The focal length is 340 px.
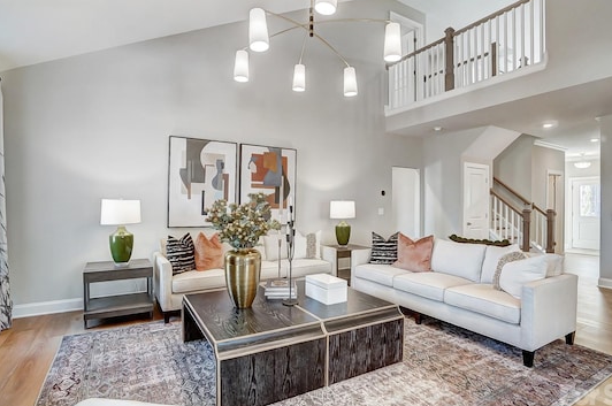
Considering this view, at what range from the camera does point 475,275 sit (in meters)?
3.30

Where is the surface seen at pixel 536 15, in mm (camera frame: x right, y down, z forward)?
(4103, -3327, 6096)

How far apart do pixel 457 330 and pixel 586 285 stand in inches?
131

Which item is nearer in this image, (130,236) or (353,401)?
(353,401)

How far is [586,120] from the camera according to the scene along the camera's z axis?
16.5 ft

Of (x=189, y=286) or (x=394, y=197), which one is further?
(x=394, y=197)

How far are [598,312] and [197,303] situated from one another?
4273mm

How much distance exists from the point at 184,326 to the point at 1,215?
6.57 ft

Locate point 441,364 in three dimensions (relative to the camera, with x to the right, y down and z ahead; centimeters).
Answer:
(101, 120, 253)

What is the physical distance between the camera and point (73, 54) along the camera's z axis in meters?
3.69

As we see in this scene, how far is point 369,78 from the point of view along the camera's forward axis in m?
5.92

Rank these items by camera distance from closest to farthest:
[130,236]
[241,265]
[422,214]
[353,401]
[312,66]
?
[353,401] → [241,265] → [130,236] → [312,66] → [422,214]

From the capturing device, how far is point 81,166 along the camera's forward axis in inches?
149

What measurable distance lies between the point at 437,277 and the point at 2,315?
162 inches

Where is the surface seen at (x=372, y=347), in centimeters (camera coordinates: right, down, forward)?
(47, 103, 241)

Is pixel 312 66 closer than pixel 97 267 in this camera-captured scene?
No

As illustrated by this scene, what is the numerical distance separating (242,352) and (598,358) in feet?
8.94

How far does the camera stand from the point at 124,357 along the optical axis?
2.65m

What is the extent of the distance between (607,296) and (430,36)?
5.41m

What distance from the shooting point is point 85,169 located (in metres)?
3.82

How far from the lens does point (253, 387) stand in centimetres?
196

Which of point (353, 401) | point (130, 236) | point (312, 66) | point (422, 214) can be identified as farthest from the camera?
point (422, 214)

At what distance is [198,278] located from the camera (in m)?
3.54
